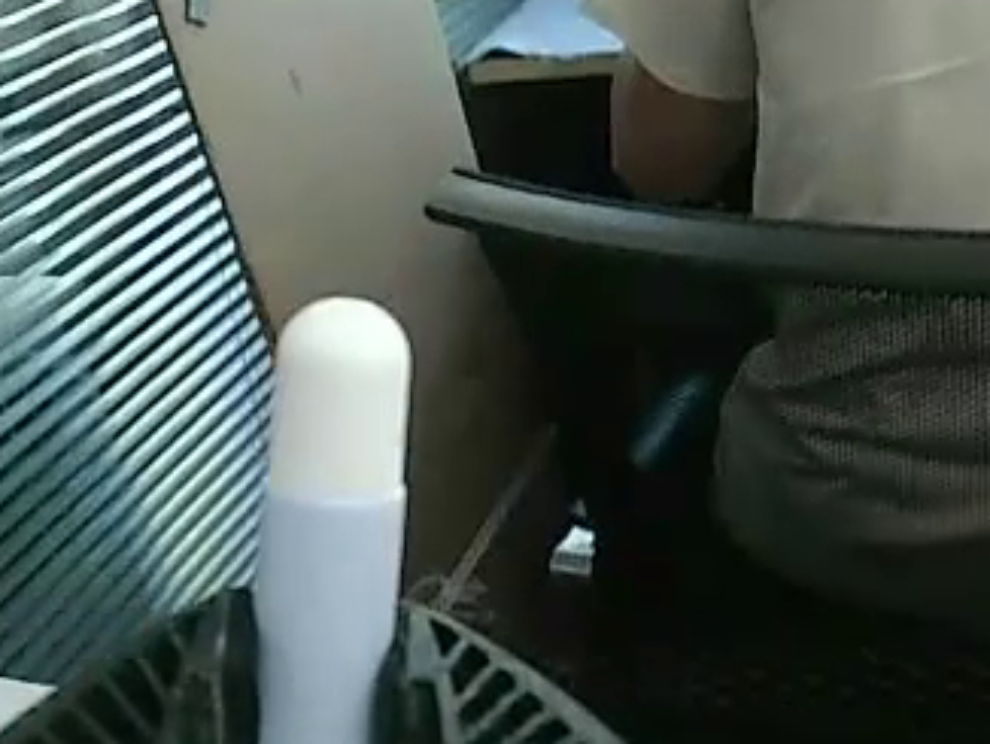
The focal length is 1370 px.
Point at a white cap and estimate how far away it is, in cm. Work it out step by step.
Location: (338, 432)
Edges: (340, 299), (340, 499)
Apparent size = 499 - 299 = 200 px
Actual size ≈ 2.0 cm
Depth = focal length · actual size / apparent size = 1370 · 2.0 / 200 = 13.7 cm
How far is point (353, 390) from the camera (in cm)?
13.2
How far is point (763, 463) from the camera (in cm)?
81.1
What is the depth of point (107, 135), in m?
1.157
